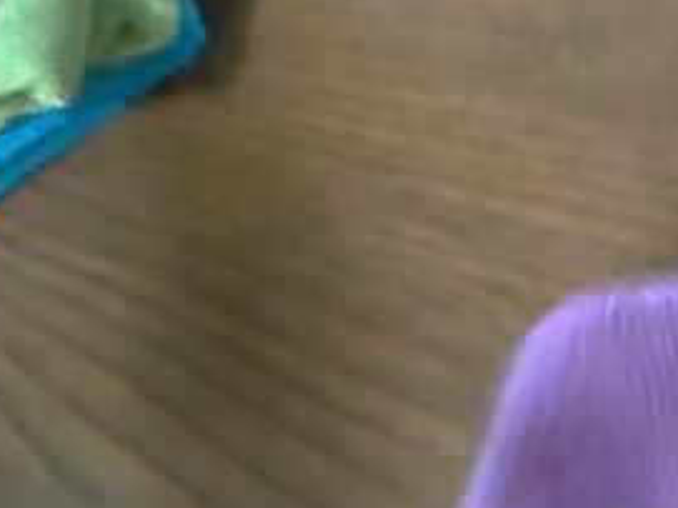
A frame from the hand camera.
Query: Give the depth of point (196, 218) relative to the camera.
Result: 247 mm from the camera.
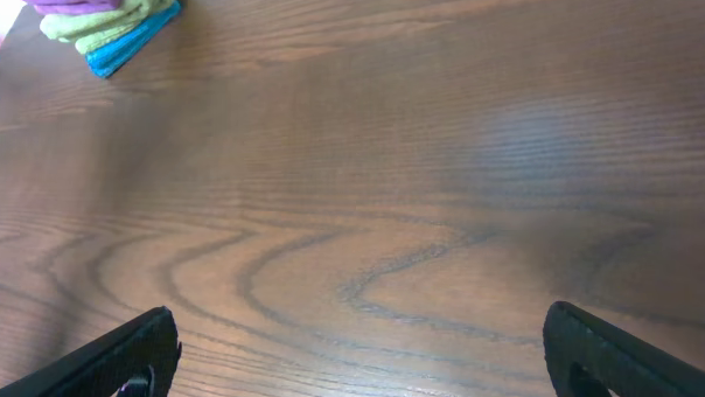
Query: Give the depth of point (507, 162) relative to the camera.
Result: 251 mm from the camera.
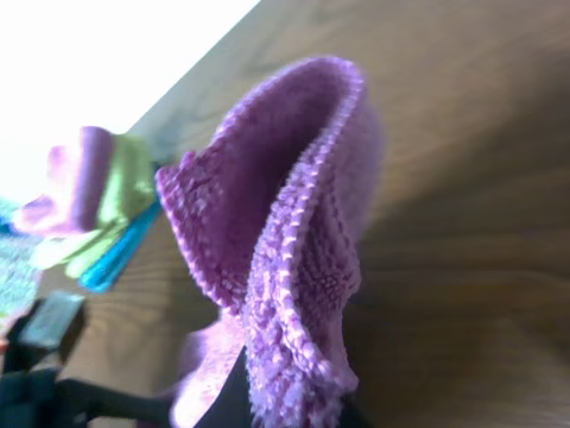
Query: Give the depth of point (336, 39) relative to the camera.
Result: 274 mm from the camera.
